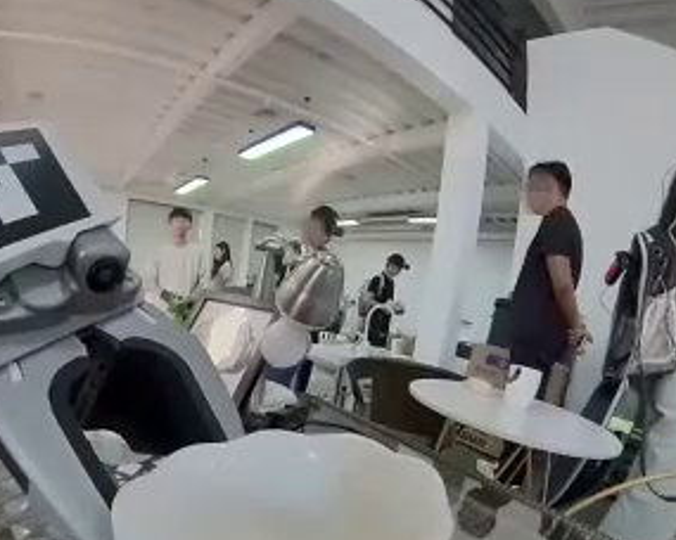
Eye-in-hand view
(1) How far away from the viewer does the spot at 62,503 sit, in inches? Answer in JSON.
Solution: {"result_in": 3.1}
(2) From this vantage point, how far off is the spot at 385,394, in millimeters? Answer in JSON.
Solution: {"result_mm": 1164}
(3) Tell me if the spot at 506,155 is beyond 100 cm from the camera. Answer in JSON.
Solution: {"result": true}
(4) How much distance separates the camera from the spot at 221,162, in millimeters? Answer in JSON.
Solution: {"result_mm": 4934}
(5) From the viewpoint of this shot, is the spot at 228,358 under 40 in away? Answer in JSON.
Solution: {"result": true}
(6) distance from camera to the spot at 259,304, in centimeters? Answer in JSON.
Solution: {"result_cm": 47.5}
